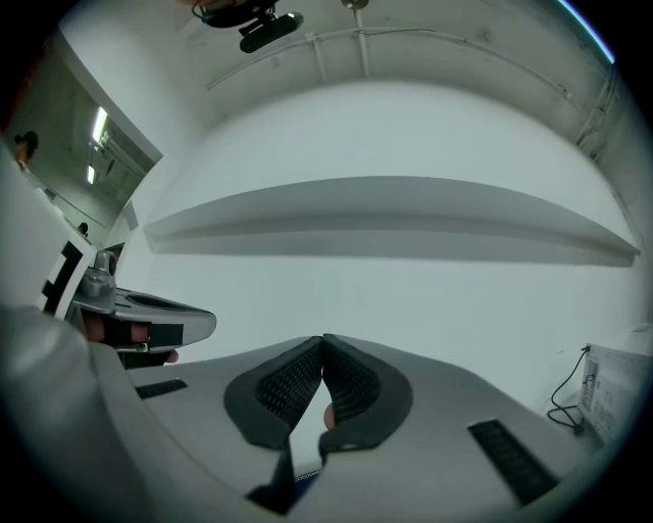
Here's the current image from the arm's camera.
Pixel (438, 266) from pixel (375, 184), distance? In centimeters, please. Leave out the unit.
29.4
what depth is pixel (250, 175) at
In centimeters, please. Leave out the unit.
41.4
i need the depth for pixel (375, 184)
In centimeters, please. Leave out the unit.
36.1
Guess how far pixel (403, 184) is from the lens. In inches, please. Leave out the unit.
13.6
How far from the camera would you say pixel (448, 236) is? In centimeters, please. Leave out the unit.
41.8
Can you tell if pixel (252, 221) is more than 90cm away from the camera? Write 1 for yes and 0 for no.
0
